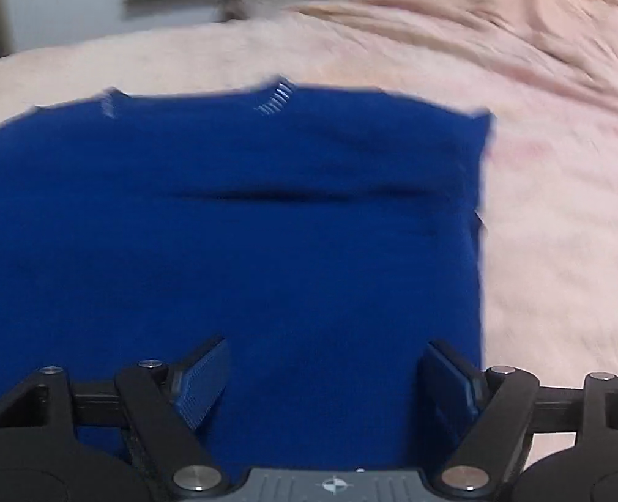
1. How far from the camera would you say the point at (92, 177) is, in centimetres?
Approx. 28.5 cm.
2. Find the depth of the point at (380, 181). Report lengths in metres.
Approx. 0.255 m.
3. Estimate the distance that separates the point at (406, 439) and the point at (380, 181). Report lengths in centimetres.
Approx. 15.3 cm.
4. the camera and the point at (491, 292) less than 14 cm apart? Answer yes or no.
No.
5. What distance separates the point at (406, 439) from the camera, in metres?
Approx. 0.143 m.
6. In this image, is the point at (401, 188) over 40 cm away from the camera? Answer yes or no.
No.
